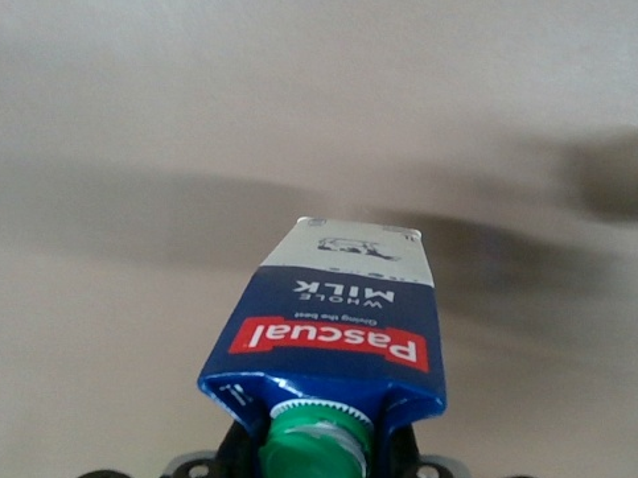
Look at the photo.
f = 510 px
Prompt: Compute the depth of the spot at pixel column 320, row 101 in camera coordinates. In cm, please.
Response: 41.9 centimetres

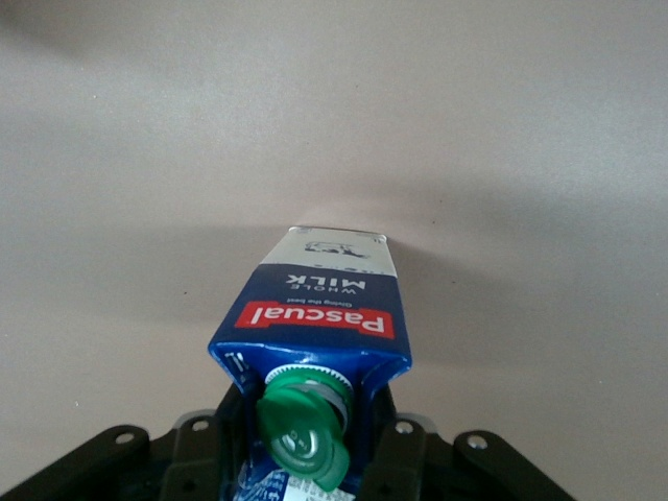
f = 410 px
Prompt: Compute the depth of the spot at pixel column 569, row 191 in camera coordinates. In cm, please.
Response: 30.1 centimetres

